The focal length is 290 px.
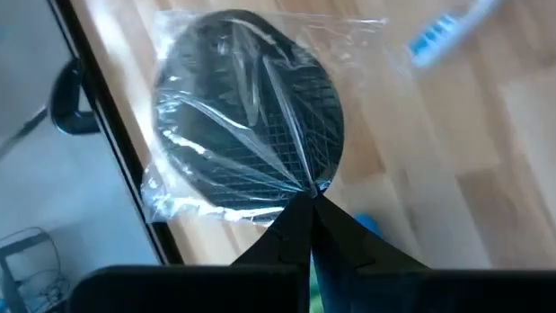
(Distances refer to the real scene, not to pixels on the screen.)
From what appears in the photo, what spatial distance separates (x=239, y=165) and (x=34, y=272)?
118.64 inches

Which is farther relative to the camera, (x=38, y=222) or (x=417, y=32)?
(x=38, y=222)

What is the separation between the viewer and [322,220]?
0.266 feet

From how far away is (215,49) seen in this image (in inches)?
5.19

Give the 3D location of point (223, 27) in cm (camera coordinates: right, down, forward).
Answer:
(-2.5, -5.8, 13.2)

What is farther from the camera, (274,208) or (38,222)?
(38,222)

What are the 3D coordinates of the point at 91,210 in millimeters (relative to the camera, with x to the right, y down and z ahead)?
(-1277, 366, 1993)

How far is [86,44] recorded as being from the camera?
37.1cm

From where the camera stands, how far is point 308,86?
0.124 m

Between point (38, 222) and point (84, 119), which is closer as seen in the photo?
point (84, 119)

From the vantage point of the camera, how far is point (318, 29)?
0.235 meters

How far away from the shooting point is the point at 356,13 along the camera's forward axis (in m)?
0.219

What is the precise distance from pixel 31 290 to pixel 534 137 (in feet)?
10.309

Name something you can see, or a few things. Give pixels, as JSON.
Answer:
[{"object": "clear wrapper", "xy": [251, 123]}]

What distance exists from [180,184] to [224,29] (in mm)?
73

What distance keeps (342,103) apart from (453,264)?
153 millimetres

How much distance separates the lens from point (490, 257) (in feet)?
0.677

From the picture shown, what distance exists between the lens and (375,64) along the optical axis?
0.220m
